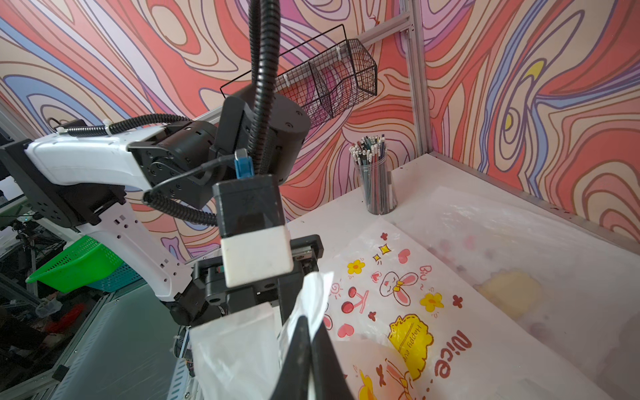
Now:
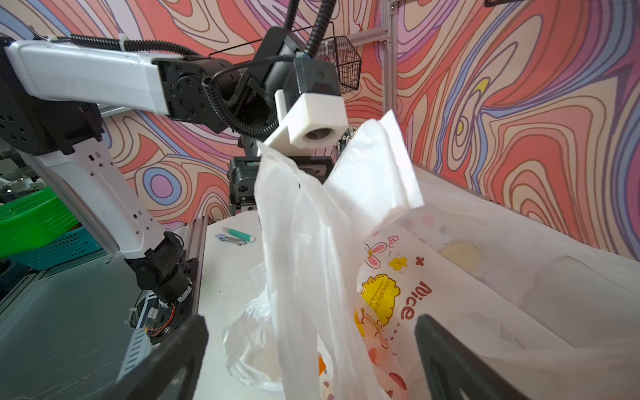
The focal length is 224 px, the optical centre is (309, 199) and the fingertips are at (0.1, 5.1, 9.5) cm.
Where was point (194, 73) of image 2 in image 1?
[163, 156]
